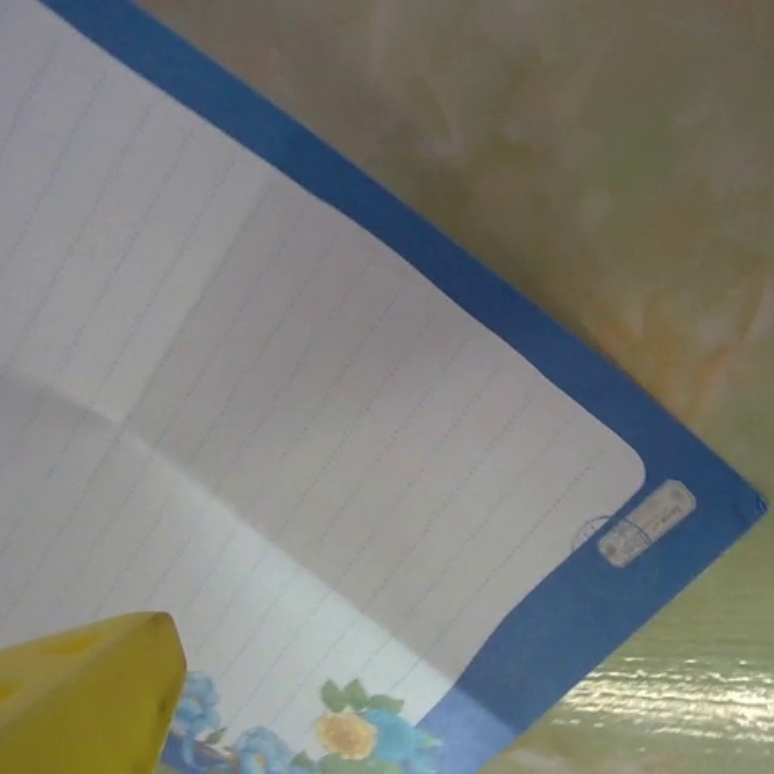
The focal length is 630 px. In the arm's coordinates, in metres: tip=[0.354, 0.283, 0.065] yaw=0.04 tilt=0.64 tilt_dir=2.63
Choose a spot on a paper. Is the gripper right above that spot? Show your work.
Paper: at (424, 458)
Going straight down, the gripper lands at: (614, 533)
Error right in the image ≈ -0.049 m
Error up in the image ≈ 0.011 m
Image right, in the arm's axes = (cos(yaw), sin(yaw)) = (cos(0.04), sin(0.04)) = (0.999, 0.040)
Image up, in the arm's axes = (-sin(yaw), cos(yaw)) = (-0.040, 0.999)
Move = error right × image right + error up × image up = -0.049 × (0.999, 0.040) + 0.011 × (-0.040, 0.999) = (-0.049, 0.009) m
Goal = tip + move = (0.354, 0.283) + (-0.049, 0.009) = (0.305, 0.292) m
Length of the move = √((-0.049)² + 0.009²) = 0.050 m
Lined up (within 0.02 m)? 0.050 ≥ 0.02, so no
